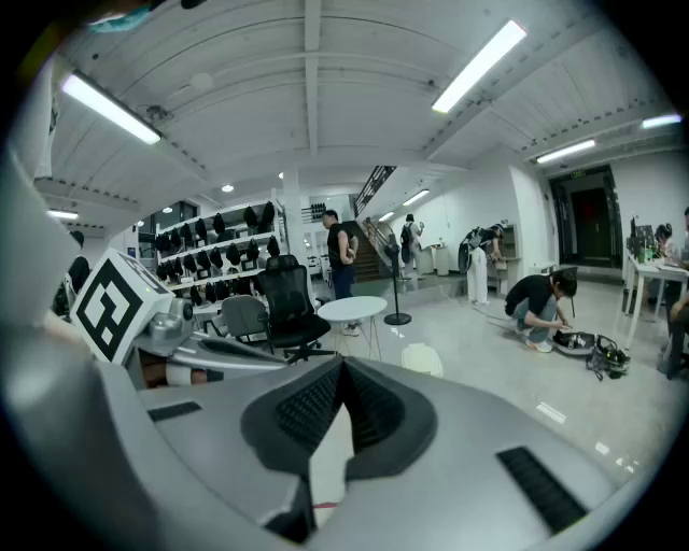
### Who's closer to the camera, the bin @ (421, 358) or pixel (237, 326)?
the bin @ (421, 358)

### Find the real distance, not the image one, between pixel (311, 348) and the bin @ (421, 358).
4.0 feet

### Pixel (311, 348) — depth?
5.5 feet

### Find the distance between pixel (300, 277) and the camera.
5.6 feet

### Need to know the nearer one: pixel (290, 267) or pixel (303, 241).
pixel (290, 267)

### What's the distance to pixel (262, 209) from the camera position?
6.0 feet

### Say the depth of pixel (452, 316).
6.8 feet

